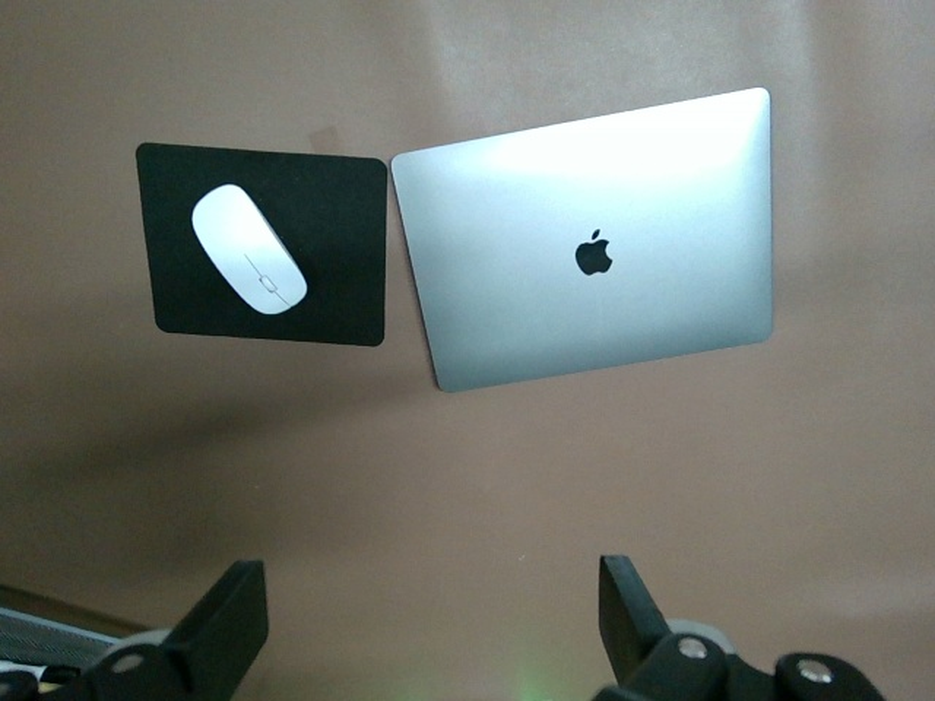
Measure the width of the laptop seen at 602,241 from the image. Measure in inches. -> It measures about 8.3 inches.
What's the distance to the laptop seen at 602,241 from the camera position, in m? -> I'd estimate 0.477 meters.
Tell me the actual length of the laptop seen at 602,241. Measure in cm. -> 30.2 centimeters or so.
